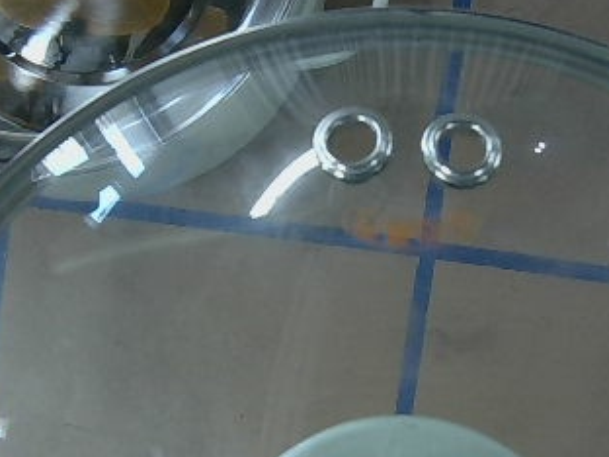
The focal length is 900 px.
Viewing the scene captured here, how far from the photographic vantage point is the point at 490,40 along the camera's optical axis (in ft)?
0.708

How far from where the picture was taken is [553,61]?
217mm

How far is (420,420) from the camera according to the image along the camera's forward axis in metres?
0.168

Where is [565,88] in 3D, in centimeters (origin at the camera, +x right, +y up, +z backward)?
(6.3, 3.4, -22.0)

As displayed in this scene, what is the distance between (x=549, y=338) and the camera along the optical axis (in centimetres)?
48.5

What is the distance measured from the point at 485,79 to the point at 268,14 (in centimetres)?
18.7

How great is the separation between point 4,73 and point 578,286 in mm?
320

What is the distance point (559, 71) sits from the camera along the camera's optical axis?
0.716 ft

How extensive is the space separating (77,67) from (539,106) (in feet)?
1.045

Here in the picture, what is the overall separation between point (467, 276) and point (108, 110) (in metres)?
0.278

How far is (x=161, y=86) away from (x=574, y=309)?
0.326 metres

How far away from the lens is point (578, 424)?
1.595 feet

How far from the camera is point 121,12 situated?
48.3cm

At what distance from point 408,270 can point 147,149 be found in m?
0.225

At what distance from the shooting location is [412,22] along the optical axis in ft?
0.708

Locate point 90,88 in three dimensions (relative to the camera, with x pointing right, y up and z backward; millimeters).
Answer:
(-110, 71, -475)

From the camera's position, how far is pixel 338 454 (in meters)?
0.166

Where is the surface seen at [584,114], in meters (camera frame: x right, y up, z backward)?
(0.069, 0.028, -0.221)
